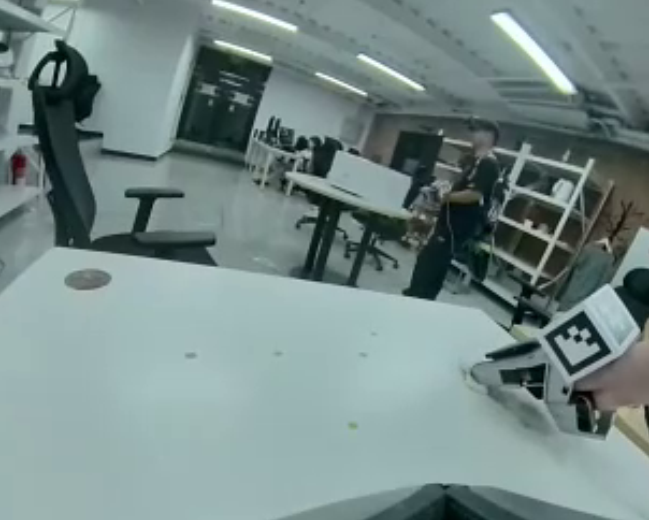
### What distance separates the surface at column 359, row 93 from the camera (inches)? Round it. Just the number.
250

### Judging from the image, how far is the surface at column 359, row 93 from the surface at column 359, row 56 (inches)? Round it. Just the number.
48

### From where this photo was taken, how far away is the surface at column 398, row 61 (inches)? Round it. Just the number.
207

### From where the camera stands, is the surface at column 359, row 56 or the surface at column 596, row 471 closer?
surface at column 596, row 471

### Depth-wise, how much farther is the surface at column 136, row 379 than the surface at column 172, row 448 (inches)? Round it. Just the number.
2

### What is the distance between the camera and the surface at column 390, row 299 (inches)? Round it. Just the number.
23

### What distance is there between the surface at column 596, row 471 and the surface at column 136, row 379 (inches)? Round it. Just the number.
19

